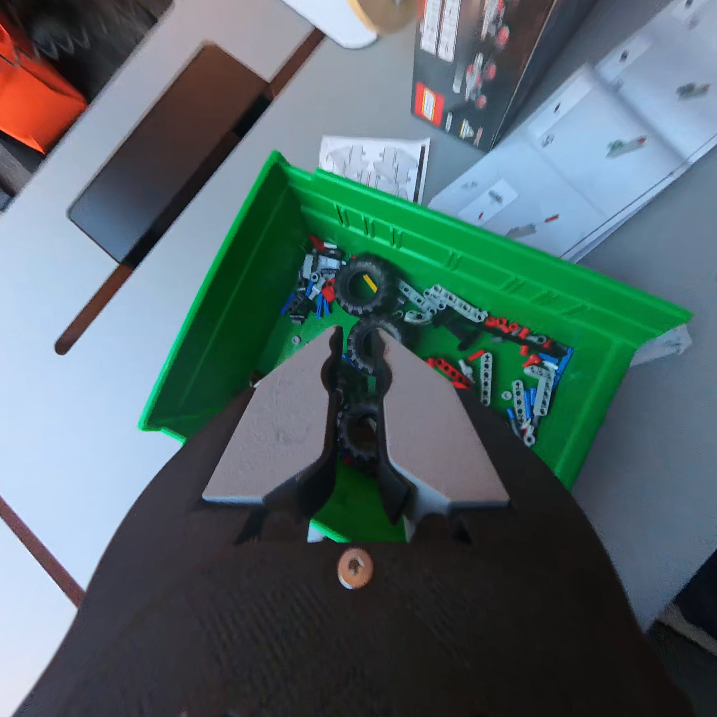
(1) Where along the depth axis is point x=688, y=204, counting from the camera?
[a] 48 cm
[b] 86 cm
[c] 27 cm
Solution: c
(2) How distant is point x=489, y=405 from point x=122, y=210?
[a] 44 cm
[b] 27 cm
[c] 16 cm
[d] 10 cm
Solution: a
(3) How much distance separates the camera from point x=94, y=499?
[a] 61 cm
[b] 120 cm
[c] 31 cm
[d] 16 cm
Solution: c
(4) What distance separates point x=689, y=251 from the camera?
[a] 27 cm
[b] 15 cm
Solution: a
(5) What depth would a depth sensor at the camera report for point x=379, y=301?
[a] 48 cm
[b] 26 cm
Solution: b
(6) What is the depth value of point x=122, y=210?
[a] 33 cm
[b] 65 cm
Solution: a
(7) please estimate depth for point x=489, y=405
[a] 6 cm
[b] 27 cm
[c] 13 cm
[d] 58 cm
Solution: b
